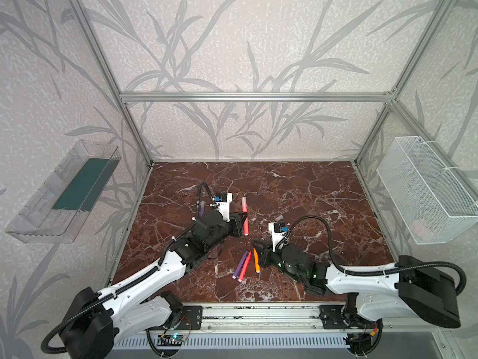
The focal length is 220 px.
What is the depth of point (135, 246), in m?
0.921
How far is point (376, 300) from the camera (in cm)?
58.1
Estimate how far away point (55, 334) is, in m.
0.384
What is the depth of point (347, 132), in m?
1.151
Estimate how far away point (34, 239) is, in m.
0.558
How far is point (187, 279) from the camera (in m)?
0.840
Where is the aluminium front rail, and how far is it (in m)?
(217, 318), 0.765 m
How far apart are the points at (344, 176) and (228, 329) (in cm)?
89.5
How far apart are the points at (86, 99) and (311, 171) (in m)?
1.048
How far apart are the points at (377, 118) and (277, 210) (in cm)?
65.7
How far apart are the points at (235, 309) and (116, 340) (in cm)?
41.4
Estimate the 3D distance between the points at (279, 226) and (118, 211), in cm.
74.6
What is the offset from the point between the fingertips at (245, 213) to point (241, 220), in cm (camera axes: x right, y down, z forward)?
-1.2, 2.1, -2.8
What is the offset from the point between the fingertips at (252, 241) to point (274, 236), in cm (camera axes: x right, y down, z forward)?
6.8, -3.6, -7.8
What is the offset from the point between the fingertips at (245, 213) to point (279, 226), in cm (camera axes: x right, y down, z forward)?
10.7, 2.9, -8.2
